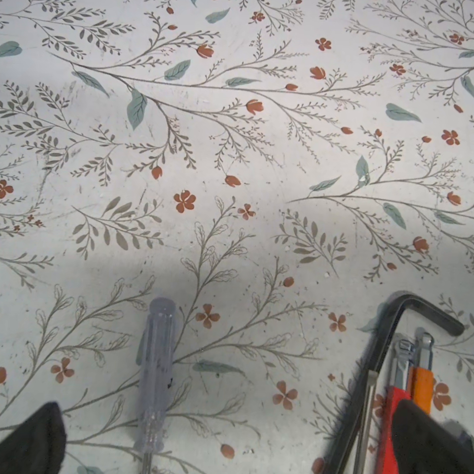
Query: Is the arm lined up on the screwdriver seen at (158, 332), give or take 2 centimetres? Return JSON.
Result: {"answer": false}
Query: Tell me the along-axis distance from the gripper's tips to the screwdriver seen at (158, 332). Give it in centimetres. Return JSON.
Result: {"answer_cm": 8.3}
